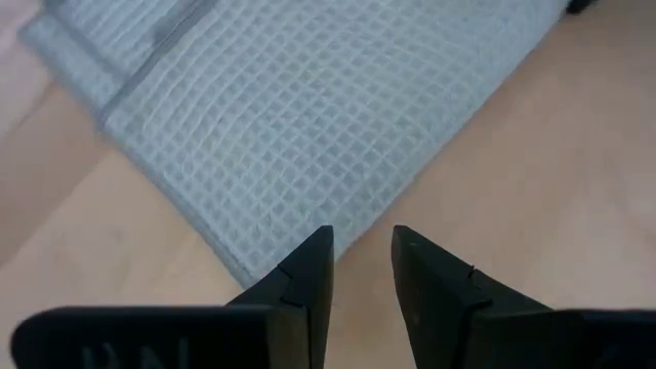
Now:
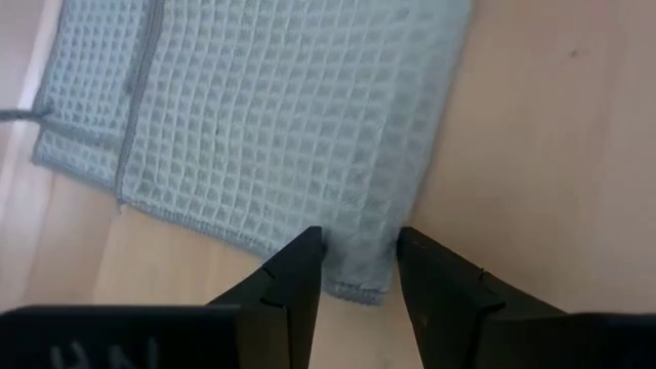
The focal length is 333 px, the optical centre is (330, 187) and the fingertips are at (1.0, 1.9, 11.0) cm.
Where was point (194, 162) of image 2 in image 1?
[187, 132]
